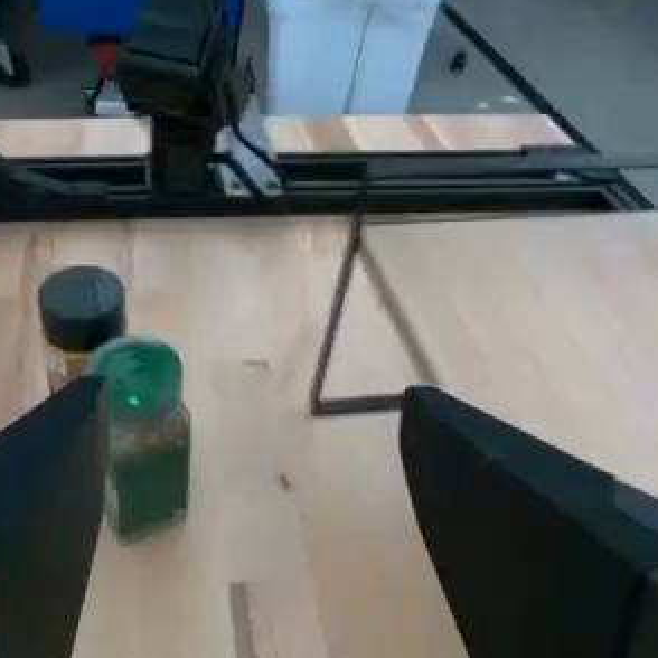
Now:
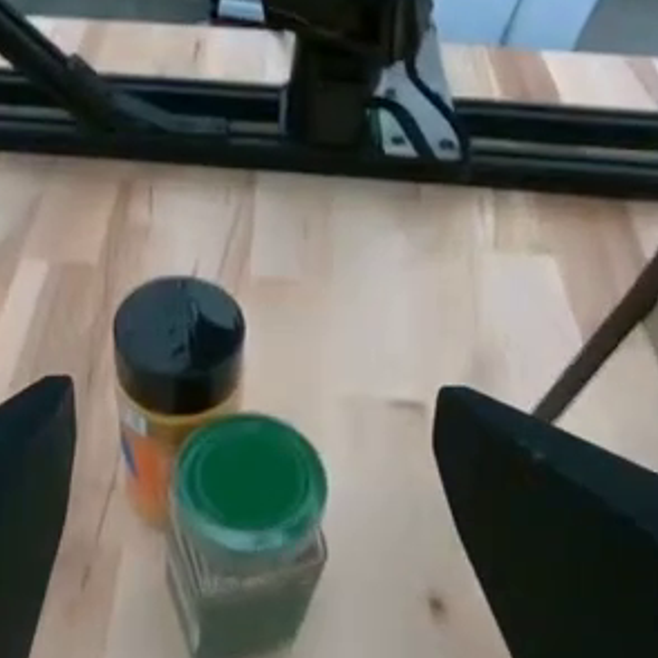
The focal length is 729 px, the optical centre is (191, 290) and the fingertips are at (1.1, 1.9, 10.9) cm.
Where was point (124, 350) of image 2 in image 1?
[48, 313]
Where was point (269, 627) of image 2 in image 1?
[164, 493]
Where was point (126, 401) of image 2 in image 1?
[51, 352]
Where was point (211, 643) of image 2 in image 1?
[125, 508]
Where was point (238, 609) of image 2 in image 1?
[139, 466]
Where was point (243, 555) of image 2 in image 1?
[135, 413]
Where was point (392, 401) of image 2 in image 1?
[244, 361]
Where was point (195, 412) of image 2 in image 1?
[99, 344]
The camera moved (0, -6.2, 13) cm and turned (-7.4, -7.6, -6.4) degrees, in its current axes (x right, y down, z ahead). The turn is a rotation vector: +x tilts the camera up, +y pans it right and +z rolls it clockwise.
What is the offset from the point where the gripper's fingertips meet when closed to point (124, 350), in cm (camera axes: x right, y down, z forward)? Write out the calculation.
Same point in image 1: (48, 313)
Lens distortion: small
Without the rotation = (48, 313) rotated by (7.4, 7.6, 6.4) degrees = (149, 209)
Disparity in y = 209 − 350 = -141 px
Pixels from centre = 209 − 290 = -81 px
Depth = (focal length × move down − pixels from centre × move ahead) / disparity = (729 × (-6.2) − (-81) × 13) / (-141) = (-4519.8 − (-1053)) / (-141) = -3466.8 / (-141) = 24.6 cm
Right of the camera = (x − centre x) × depth / focal length = (124 − 191) × 24.6 / 729 = -2.3 cm
Down from the camera = (y − centre y) × depth / focal length = (350 − 290) × 24.6 / 729 = 2.0 cm
Offset = (right, down, depth) − fingertips = (-2.3, 2.0, 24.6) − (1.1, 1.9, 10.9) = (-3.4, 0.1, 13.7) cm
Between the fingers? no
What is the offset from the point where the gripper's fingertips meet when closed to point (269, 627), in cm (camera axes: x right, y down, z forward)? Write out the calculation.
Same point in image 1: (164, 493)
Lens distortion: small
Without the rotation = (164, 493) rotated by (7.4, 7.6, 6.4) degrees = (243, 396)
Disparity in y = 396 − 627 = -231 px
Pixels from centre = 396 − 290 = 106 px
Depth = (focal length × move down − pixels from centre × move ahead) / disparity = (729 × (-6.2) − 106 × 13) / (-231) = (-4519.8 − 1378) / (-231) = -5897.8 / (-231) = 25.5 cm
Right of the camera = (x − centre x) × depth / focal length = (269 − 191) × 25.5 / 729 = 2.7 cm
Down from the camera = (y − centre y) × depth / focal length = (627 − 290) × 25.5 / 729 = 11.8 cm
Offset = (right, down, depth) − fingertips = (2.7, 11.8, 25.5) − (1.1, 1.9, 10.9) = (1.6, 9.9, 14.6) cm
Between the fingers? no
